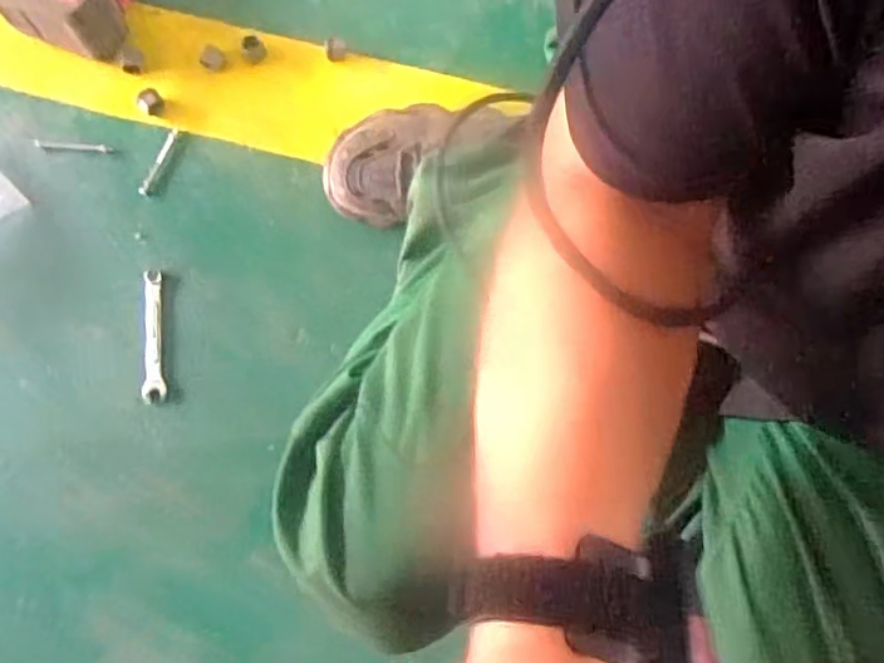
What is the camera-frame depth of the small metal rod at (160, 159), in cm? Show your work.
Opposite edges: (178, 130), (143, 196)
Actual size parallel to the image plane ~ 7.3 cm
Apparent size = sqrt((178 - 143)**2 + (196 - 130)**2) = 75 px
Focal length ~ 720 px
Depth = focal length * actual size / apparent size = 720 * 7.3 / 75 = 70.1 cm
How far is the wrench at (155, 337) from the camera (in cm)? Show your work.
Opposite edges: (154, 270), (154, 403)
Actual size parallel to the image plane ~ 12.3 cm
Apparent size = 403 - 270 = 133 px
Depth = focal length * actual size / apparent size = 720 * 12.3 / 133 = 66.6 cm
